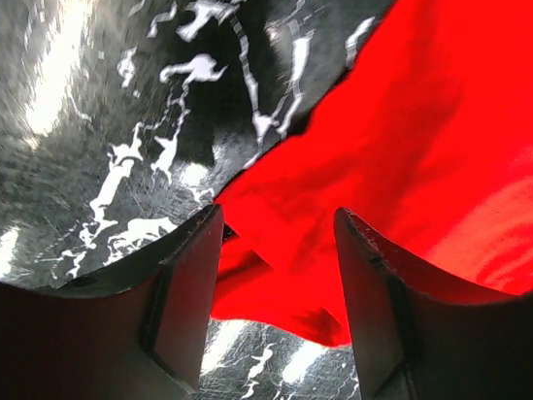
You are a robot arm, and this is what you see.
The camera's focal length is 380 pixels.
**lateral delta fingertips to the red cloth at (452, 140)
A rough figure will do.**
3 inches to the right.

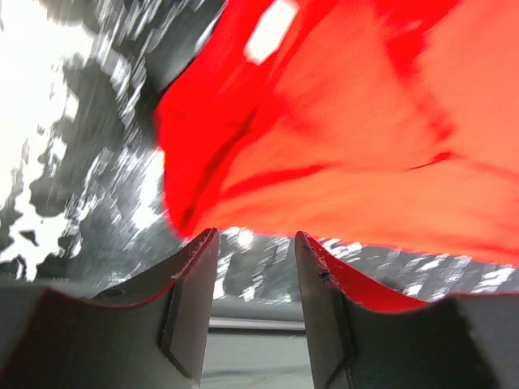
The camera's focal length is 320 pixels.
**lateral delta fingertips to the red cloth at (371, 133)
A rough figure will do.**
4 inches to the right.

